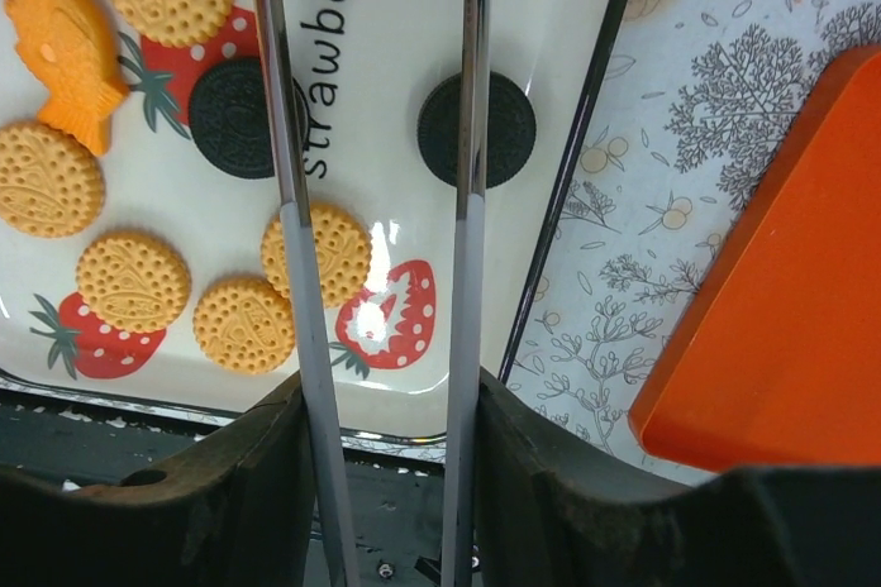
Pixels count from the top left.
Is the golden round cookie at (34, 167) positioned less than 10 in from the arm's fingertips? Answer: yes
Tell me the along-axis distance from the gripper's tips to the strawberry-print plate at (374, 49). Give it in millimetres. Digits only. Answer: 132
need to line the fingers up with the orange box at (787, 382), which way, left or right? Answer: right
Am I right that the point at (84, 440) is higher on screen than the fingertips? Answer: no
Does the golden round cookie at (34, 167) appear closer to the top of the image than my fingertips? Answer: yes
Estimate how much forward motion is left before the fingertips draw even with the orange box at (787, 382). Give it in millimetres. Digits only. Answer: 69
